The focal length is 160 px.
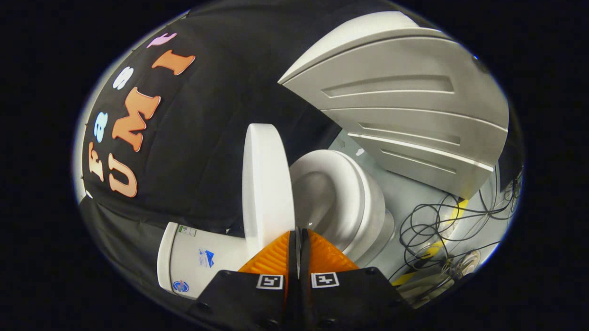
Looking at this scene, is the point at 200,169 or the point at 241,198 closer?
the point at 200,169

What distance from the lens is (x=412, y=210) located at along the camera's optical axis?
0.407 m

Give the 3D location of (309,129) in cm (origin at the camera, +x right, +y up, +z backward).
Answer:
(10.3, 27.8, -102.3)

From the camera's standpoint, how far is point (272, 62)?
2.385 feet

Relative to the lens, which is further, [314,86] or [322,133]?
[322,133]

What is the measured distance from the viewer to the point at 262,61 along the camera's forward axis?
2.316ft

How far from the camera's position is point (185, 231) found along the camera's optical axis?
1.331 ft

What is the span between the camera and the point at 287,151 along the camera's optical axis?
1.029 meters

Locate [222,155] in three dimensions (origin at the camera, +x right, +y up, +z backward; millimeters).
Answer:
(-431, 70, -857)

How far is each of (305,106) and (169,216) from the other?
1353mm

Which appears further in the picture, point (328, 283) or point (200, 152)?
point (200, 152)

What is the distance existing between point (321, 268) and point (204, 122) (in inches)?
35.70

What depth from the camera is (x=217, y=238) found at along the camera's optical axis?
0.440m

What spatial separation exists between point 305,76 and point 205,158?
0.819m

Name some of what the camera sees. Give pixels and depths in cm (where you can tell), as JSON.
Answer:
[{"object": "large grey ribbed panel", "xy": [407, 108]}, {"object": "cistern", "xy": [191, 264], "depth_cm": 28.4}, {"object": "toilet lid", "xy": [266, 184]}, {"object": "black cloth wall", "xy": [218, 113], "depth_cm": 74.5}, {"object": "pale floor", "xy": [407, 193], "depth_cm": 45.5}, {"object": "seat", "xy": [343, 193]}]

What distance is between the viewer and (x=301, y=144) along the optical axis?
104.8cm

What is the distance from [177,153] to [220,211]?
0.585 m

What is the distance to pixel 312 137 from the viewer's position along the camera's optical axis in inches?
41.70
